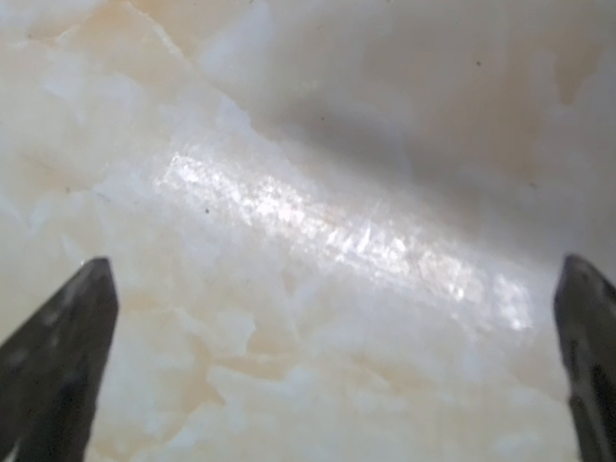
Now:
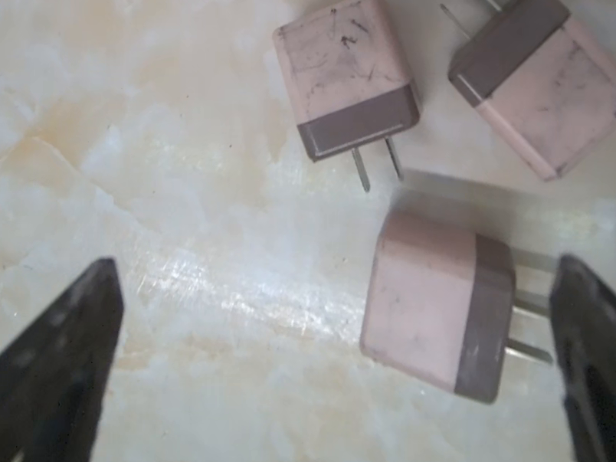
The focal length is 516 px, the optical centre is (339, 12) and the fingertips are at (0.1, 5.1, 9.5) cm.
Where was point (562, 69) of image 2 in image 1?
out of view
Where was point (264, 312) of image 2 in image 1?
[503, 345]
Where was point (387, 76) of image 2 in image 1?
out of view
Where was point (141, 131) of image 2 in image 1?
[309, 15]
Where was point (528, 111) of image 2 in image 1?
out of view
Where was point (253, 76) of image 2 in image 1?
out of view
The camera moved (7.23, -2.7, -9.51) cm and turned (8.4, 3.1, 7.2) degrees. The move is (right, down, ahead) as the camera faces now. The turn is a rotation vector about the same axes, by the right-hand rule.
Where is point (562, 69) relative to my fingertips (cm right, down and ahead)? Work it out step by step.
In image 1: out of view, so can't triangulate
Estimated depth ≈ 15.8 cm
Right of the camera ≈ 6.9 cm
Down from the camera ≈ 1.6 cm
Offset = (right, down, depth) - fingertips = (6.9, 1.6, 15.8) - (0.1, 5.1, 9.5) = (6.8, -3.5, 6.3) cm
Is that point where the fingertips would close? no
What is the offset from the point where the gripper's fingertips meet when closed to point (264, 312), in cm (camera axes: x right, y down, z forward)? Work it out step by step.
In image 1: (503, 345)
Lens distortion: small
Corrected for the turn = (503, 345) rotated by (-8.4, -3.1, -7.2) degrees = (538, 431)
Parallax in x = 538 - 264 = 274 px
Pixels from centre = 538 - 339 = 199 px
Depth = (focal length * move right - pixels from centre * move ahead) / parallax = (516 * 7.23 - 199 * (-9.51)) / 274 = (3730.68 - (-1892.49)) / 274 = 5623.17 / 274 = 20.5 cm
Right of the camera ≈ -3.0 cm
Down from the camera ≈ 11.1 cm
Offset = (right, down, depth) - fingertips = (-3.0, 11.1, 20.5) - (0.1, 5.1, 9.5) = (-3.1, 6.0, 11.0) cm
Is that point where the fingertips would close? no
